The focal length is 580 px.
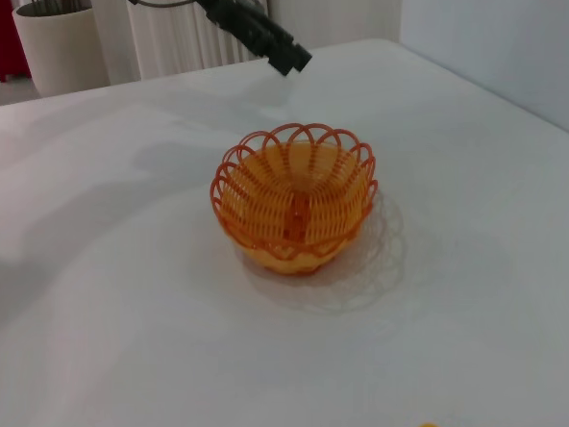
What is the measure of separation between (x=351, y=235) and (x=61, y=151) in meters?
0.37

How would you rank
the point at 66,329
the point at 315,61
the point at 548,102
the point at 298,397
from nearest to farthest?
the point at 298,397 < the point at 66,329 < the point at 548,102 < the point at 315,61

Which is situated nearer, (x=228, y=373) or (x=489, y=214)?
(x=228, y=373)

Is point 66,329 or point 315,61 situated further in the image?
point 315,61

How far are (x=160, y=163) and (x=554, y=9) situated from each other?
422mm

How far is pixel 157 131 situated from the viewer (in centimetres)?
66.9

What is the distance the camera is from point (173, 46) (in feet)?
5.35

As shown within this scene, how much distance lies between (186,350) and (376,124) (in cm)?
36.4

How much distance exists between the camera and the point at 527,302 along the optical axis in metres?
0.39

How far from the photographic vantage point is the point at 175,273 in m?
0.44

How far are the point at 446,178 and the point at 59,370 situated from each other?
0.36 metres

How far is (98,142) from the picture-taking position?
652 mm

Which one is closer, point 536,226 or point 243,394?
point 243,394

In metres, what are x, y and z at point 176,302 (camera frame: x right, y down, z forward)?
(-0.077, 0.063, 0.413)

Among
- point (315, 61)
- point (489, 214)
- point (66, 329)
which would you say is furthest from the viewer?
point (315, 61)

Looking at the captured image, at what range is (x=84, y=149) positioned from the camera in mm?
640

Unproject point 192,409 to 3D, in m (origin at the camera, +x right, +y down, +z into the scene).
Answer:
(-0.053, 0.112, 0.335)

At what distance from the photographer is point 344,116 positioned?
66.4 cm

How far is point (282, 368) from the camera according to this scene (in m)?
0.36

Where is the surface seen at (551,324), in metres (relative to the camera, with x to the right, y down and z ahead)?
(0.169, 0.071, 0.373)

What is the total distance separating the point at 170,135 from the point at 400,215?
0.972 ft

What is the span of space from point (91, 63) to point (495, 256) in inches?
67.50

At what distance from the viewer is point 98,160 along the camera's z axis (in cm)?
61.7
